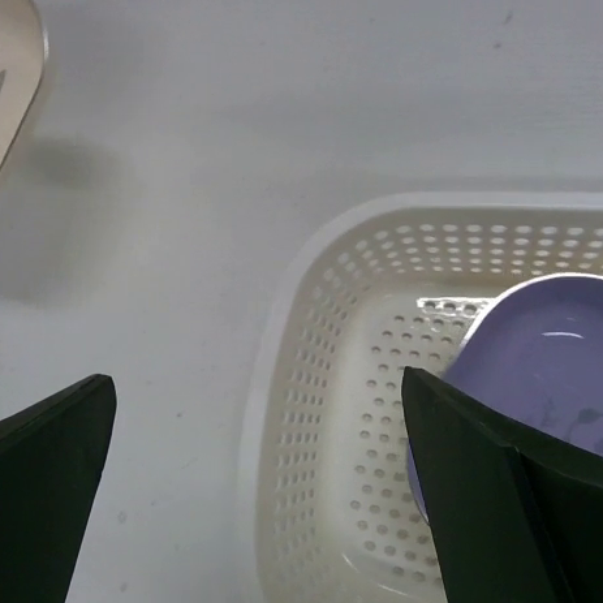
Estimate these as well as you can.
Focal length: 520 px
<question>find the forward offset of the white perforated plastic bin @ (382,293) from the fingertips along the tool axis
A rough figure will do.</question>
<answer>14 cm.</answer>
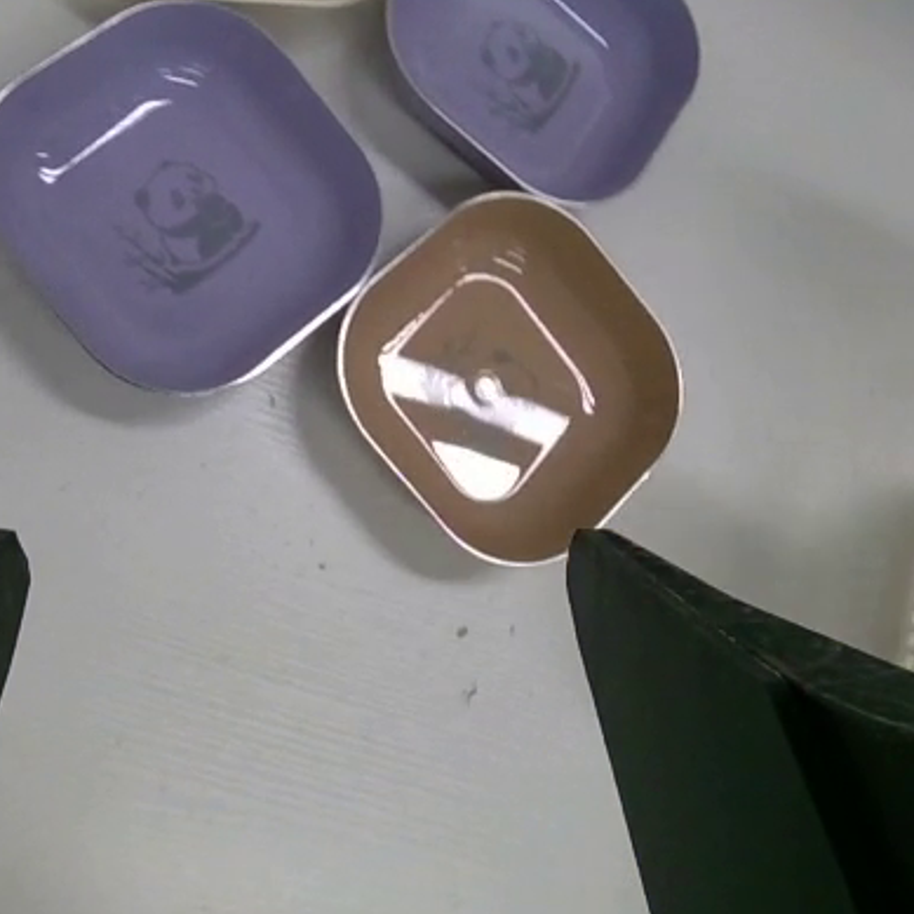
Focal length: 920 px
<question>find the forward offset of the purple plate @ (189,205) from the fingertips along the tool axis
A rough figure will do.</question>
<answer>24 cm.</answer>
